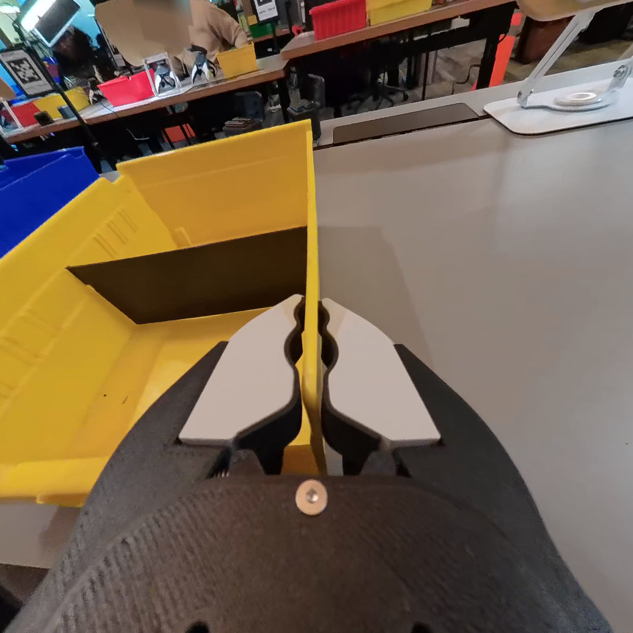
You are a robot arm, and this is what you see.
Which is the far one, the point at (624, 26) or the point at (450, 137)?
the point at (624, 26)
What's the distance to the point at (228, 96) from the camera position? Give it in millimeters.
approx. 1520 millimeters
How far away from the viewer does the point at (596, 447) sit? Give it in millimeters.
approx. 141 millimeters
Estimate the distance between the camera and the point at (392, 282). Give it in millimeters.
approx. 245 millimeters
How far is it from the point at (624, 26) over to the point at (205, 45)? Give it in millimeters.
approx. 4493 millimeters
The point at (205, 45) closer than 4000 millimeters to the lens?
yes
